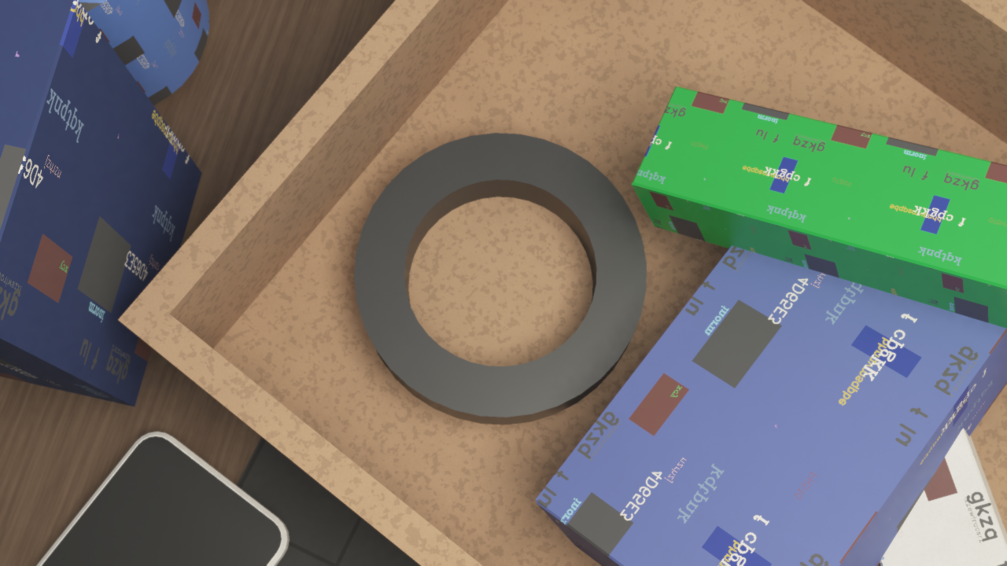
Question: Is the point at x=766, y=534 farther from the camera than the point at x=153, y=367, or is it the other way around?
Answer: the point at x=153, y=367

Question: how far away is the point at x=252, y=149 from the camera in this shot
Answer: 570 millimetres

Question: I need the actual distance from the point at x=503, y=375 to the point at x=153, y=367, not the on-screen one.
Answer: 146 millimetres

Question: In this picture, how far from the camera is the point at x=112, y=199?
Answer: 468 millimetres

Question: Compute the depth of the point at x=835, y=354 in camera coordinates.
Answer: 469 millimetres

